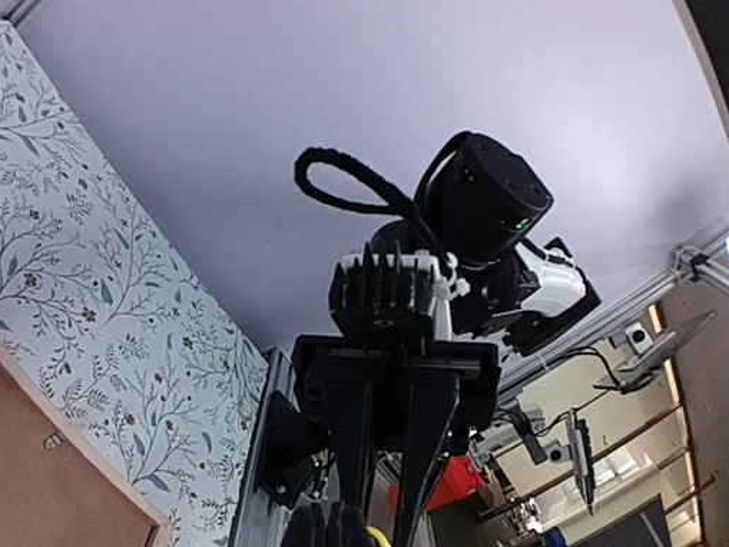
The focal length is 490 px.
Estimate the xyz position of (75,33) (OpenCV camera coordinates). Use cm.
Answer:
(-44.3, -37.9, 60.3)

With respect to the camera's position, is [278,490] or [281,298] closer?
[278,490]

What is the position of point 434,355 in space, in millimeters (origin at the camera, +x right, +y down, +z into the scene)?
(33, 38, 224)

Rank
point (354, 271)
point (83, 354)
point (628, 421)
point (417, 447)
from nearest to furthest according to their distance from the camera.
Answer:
point (354, 271) → point (417, 447) → point (83, 354) → point (628, 421)

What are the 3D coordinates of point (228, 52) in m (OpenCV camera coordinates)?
(-0.193, -0.323, 0.640)

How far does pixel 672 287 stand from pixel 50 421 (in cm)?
95.5

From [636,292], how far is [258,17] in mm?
788

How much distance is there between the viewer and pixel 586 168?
72.8cm

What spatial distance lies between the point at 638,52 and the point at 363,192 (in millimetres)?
517

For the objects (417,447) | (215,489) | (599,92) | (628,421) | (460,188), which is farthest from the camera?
(628,421)

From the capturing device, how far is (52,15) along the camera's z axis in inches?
23.13

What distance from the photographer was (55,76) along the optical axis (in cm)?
61.8

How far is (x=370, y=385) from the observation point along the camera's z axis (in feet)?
0.695

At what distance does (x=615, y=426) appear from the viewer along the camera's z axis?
14.366 feet

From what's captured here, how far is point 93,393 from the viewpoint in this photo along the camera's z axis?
0.388 meters

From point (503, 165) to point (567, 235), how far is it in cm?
57.4

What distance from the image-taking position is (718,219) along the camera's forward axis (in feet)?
2.516

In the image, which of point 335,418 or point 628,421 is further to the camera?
point 628,421

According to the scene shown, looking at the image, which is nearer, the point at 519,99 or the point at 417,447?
the point at 417,447

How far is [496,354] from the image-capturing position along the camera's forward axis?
224 mm

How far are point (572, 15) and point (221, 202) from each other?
2.036 ft

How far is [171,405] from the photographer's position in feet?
1.590

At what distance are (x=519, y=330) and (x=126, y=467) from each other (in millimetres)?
439
